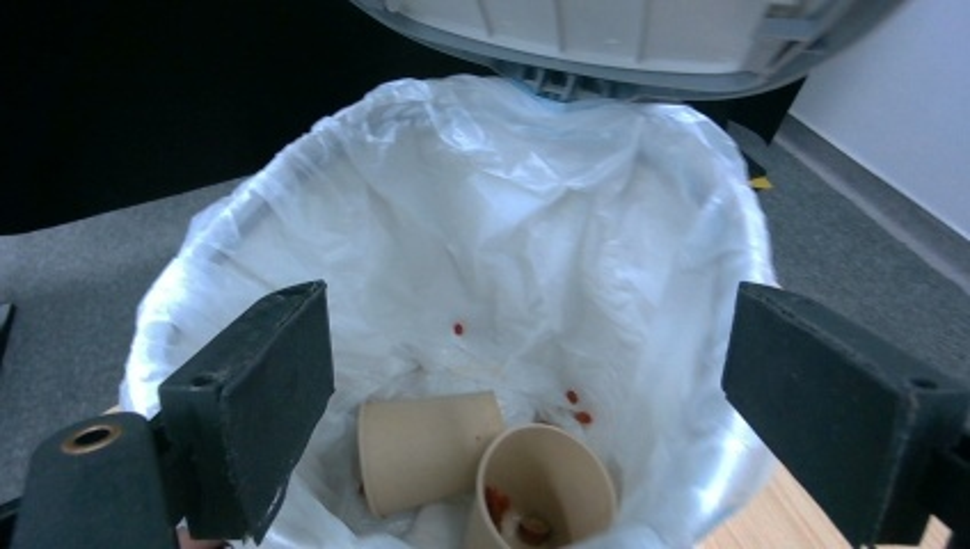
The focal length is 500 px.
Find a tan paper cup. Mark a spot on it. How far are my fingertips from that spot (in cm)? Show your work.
Where the fingertips would meet: pixel (522, 303), depth ~ 11.2 cm
Tan paper cup: pixel (426, 438), depth ~ 29.4 cm
Ahead = object depth - fingertip depth = 29.4 - 11.2 = 18.2 cm
Right of the fingertips ~ -4.2 cm
Down from the fingertips ~ 9.0 cm
Distance = sqrt(ahead**2 + right**2 + down**2) = sqrt(18.2**2 + (-4.2)**2 + 9.0**2) = 20.7 cm
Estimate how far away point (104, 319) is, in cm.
120.4
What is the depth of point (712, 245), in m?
0.189
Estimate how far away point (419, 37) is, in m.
0.231
